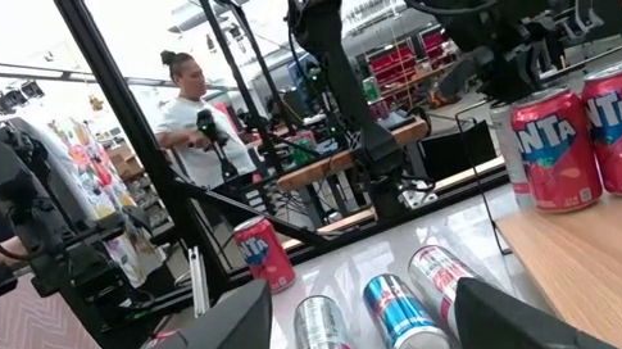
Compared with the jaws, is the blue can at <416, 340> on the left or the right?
Right.
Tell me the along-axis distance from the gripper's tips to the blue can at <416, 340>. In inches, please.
~7.8in.
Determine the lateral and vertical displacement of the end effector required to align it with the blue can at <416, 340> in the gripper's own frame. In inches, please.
2.6in to the right, then 6.1in down.
